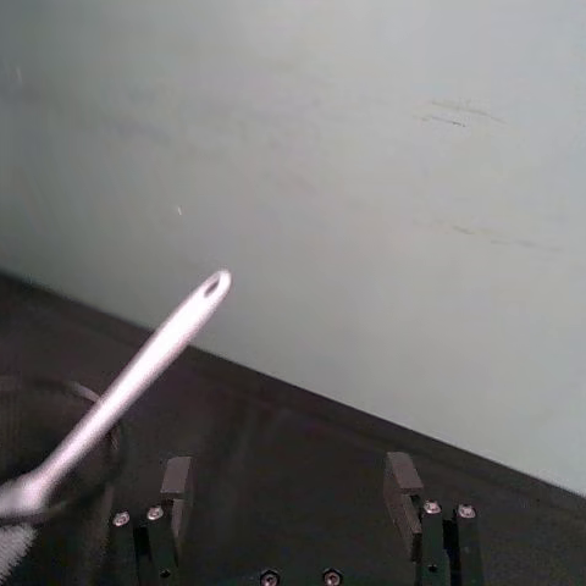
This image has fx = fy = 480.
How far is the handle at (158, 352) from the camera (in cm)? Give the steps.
True span ≈ 14.0 cm
Endpoints: (40, 487), (229, 272)
Span in the image = √((229 − 40)² + (487 − 272)²) = 286 px
Distance = focal length × true span ÷ span in the image = 480 × 14.0 ÷ 286 = 23.5 cm
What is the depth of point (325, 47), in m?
0.639
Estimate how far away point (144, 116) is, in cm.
75.2
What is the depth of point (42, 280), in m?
0.929
